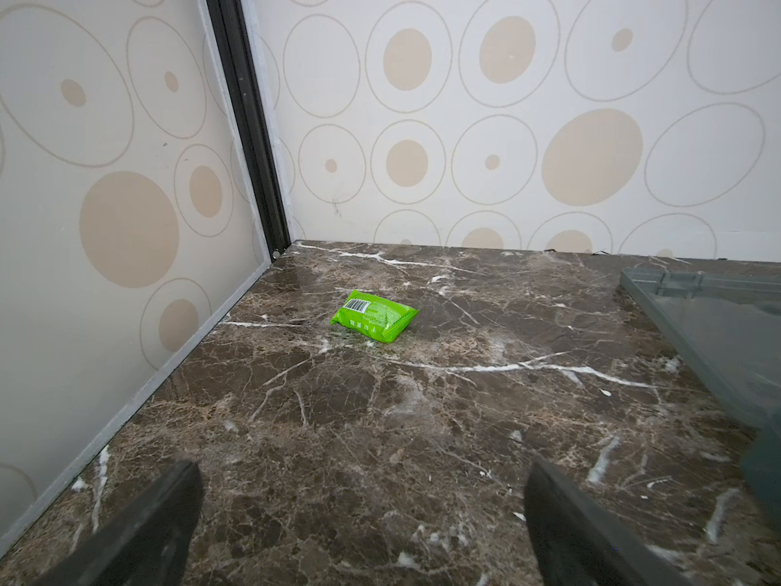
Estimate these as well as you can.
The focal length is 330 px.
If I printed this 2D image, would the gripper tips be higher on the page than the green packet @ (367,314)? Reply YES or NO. NO.
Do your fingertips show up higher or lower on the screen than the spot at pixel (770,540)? In the image, the fingertips appear higher than the spot at pixel (770,540).
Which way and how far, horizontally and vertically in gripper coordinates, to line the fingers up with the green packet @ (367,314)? Go 0.8cm to the right and 7.1cm down.
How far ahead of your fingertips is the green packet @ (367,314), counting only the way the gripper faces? The green packet @ (367,314) is 21.1cm ahead.
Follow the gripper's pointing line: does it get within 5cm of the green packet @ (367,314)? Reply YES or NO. NO
